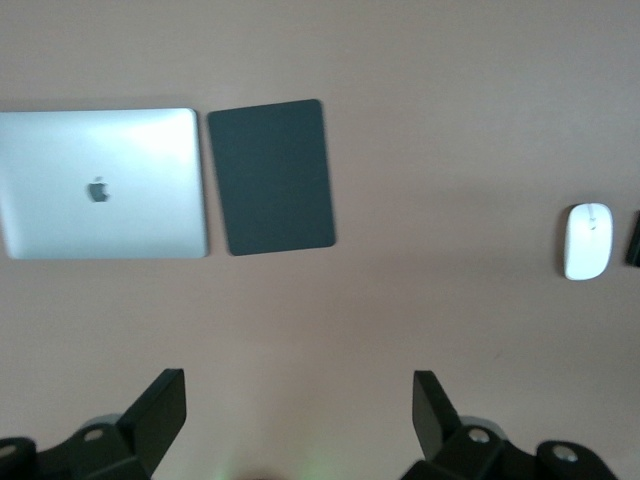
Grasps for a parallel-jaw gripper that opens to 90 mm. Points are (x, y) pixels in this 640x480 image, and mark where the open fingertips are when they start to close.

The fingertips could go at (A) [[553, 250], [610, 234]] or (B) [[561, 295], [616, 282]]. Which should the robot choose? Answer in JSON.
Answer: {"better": "A", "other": "misses"}

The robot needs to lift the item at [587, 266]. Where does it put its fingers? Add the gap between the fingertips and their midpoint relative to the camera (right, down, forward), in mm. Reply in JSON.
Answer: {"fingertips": [[551, 258], [612, 247]], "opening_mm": 88, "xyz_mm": [380, 13, 564]}

